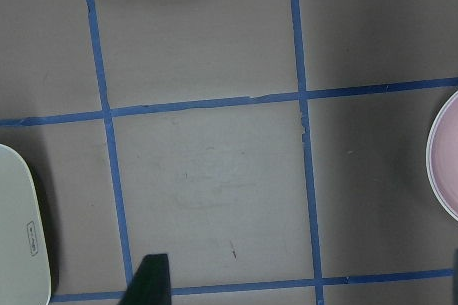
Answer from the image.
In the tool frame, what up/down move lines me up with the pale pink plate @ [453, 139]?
down 1.5 inches

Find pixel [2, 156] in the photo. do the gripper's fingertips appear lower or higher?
lower

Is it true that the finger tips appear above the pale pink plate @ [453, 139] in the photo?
no

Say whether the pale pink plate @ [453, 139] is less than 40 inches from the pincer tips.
yes

